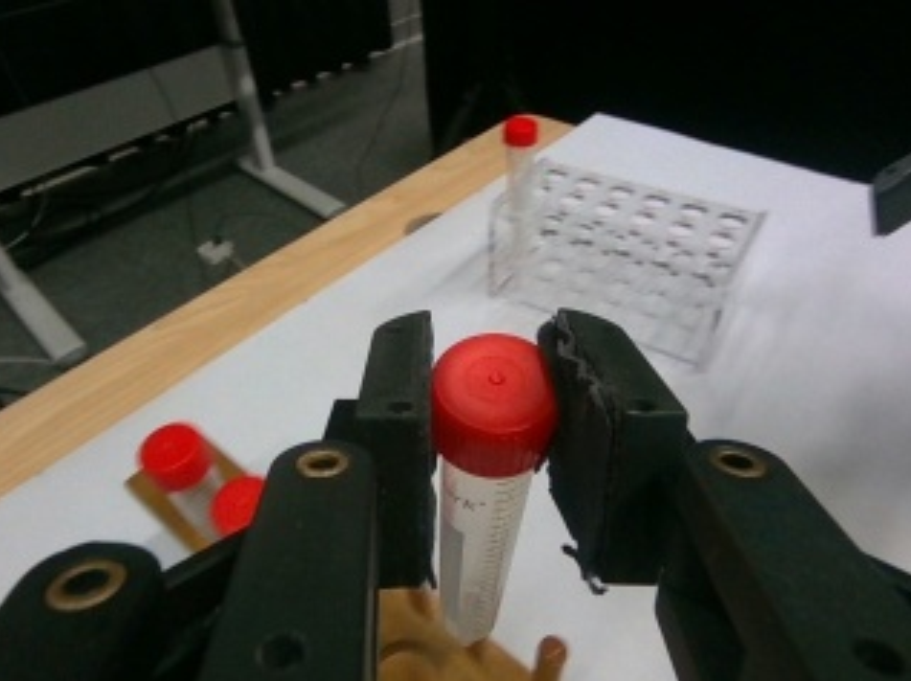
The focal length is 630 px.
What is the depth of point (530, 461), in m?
0.09
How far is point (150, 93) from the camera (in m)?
1.58
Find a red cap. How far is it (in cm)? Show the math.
Location: (495, 400)
Edge pixels: (494, 334), (494, 475)
Apparent size = 475 − 334 = 141 px
Physical size ≈ 2.0 cm
Distance from the camera = focal length × physical size ÷ apparent size = 630 × 2.0 ÷ 141 = 8.9 cm
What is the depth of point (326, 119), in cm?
218.9
